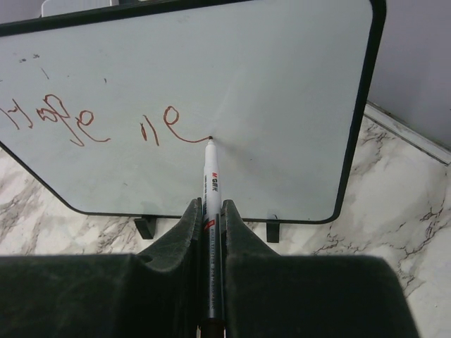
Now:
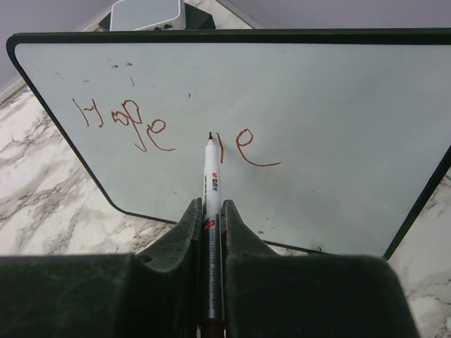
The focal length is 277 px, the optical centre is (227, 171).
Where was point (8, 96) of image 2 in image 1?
out of view
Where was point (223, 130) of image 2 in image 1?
[149, 111]
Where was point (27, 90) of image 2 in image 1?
out of view
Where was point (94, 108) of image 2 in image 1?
[17, 109]
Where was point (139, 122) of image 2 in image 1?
[67, 116]
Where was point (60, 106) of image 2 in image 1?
out of view
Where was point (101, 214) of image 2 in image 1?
[63, 219]
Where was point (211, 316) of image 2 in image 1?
on the gripper
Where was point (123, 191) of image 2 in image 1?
[76, 191]
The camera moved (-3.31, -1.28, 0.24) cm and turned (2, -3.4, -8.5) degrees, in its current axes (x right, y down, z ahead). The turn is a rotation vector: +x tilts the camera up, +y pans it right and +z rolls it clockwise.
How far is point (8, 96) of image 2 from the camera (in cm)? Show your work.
Match in image 1: out of view, so can't triangulate
Estimated depth ≈ 50.0 cm
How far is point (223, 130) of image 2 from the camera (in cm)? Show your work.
Match in image 1: (149, 111)
Lens distortion: small
With the camera's turn undone = (149, 111) rotated by (-2, 3.4, 8.5) degrees = (176, 112)
Parallax in x = 176 − 223 = -47 px
Pixels from centre = 176 − 227 = -51 px
Depth = (focal length × move right − pixels from centre × move ahead) ÷ parallax = (277 × (-3.31) − (-51) × 0.24) ÷ (-47) = (-916.87 − (-12.24)) ÷ (-47) = -904.63 ÷ (-47) = 19.2 cm
